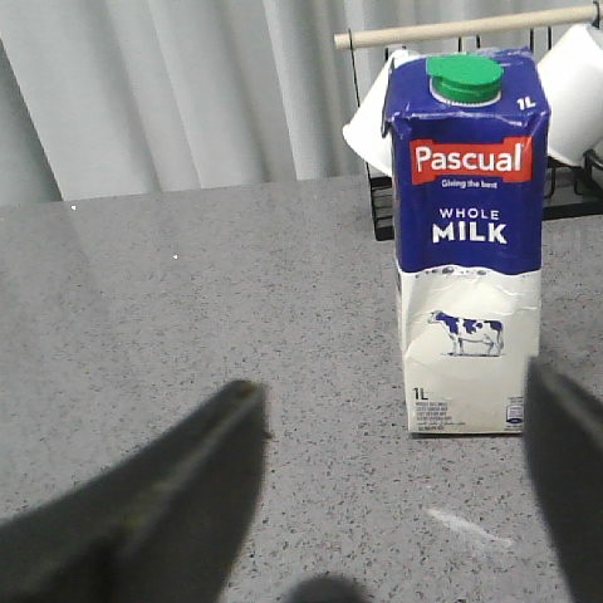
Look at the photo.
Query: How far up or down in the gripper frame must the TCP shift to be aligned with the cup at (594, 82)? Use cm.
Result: up by 4.3 cm
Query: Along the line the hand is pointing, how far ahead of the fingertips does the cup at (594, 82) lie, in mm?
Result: approx. 411 mm
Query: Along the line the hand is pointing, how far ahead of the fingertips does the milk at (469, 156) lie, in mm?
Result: approx. 178 mm
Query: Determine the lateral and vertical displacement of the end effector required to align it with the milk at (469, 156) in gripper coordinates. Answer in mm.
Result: right by 37 mm / up by 25 mm
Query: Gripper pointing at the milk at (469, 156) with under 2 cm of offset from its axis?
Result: no
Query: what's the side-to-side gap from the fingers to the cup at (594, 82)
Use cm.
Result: right by 16.4 cm
